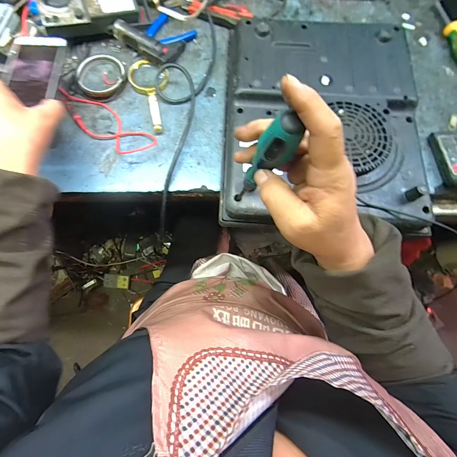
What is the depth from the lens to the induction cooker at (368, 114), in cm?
39.7
